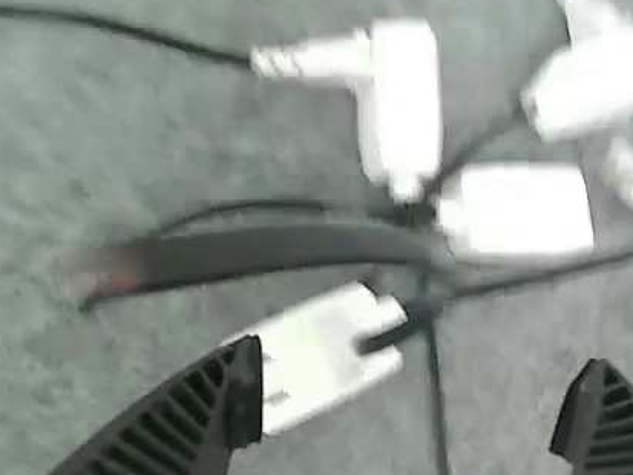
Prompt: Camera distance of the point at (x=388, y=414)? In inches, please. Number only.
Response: 9.1

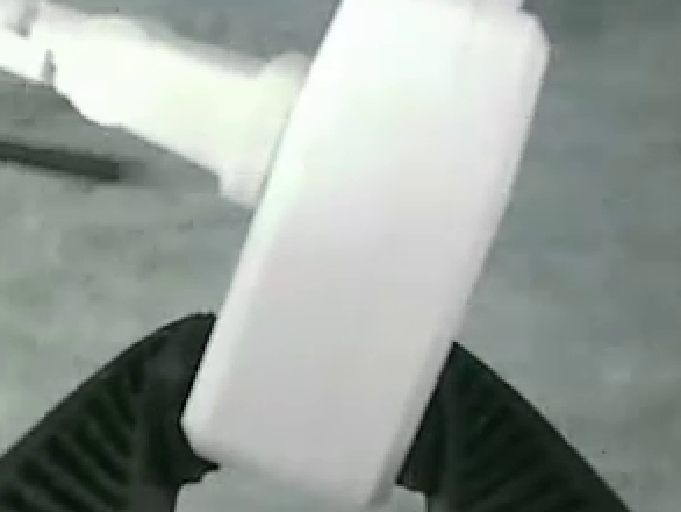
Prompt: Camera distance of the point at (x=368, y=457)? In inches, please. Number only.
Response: 4.3

